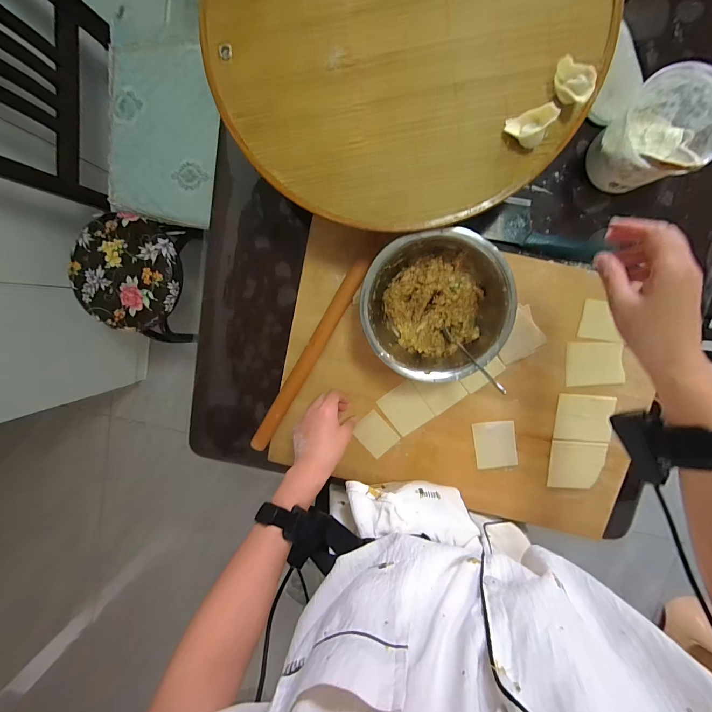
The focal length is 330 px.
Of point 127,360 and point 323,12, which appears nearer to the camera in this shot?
point 323,12

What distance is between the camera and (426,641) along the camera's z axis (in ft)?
0.705

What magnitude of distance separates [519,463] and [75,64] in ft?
4.193

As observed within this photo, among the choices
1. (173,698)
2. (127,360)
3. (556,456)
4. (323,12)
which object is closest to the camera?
(173,698)

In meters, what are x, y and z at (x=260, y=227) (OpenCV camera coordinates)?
(-0.155, -0.209, 0.539)

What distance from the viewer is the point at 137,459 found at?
1661 mm

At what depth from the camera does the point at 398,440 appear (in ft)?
1.787

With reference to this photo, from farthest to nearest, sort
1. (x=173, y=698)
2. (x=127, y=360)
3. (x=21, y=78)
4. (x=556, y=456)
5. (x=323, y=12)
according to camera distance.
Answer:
(x=127, y=360) > (x=21, y=78) > (x=556, y=456) > (x=323, y=12) > (x=173, y=698)

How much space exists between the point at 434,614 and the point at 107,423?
5.727 feet

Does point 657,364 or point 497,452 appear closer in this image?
point 657,364

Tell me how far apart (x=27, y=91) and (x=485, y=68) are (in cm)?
94.5

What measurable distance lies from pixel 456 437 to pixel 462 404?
0.185 feet

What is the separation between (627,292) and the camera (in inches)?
11.99

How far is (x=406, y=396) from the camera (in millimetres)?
533

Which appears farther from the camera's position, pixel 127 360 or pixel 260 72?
pixel 127 360

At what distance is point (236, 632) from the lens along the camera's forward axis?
0.313 m

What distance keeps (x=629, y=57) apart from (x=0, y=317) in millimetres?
1418

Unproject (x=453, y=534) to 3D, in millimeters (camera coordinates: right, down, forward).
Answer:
(118, 217, 404)

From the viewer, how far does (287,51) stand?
0.383 m

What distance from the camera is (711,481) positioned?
0.900 ft

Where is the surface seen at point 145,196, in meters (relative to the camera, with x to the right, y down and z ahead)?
(-0.550, -0.417, 0.866)

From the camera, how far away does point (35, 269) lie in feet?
3.083

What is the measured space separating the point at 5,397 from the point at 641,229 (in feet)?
4.634
